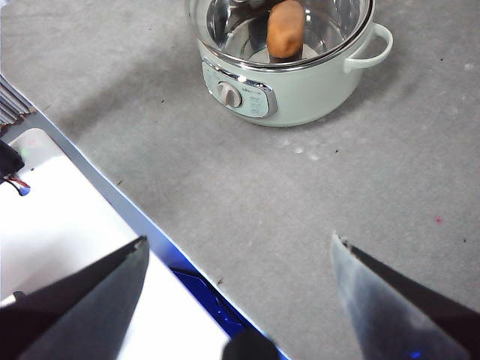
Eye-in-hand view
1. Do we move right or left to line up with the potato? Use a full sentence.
To reach the potato, the hand has to go right.
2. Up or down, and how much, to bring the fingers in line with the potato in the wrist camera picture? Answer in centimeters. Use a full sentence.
In the gripper's frame, the potato sits relative to its pointing line, up or down, at 9.6 centimetres up.
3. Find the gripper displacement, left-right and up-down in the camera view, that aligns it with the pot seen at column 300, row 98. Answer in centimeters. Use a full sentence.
The alignment correction needed for the pot in the gripper's frame is 7.2 centimetres right and 1.1 centimetres up.
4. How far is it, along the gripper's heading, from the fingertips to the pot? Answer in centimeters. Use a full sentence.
The axial distance from the jaws to the pot is 33.4 centimetres.
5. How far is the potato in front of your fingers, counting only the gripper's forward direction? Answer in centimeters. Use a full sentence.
Counting only the direction the gripper points, the potato is ahead of the jaw tips by 39.9 centimetres.
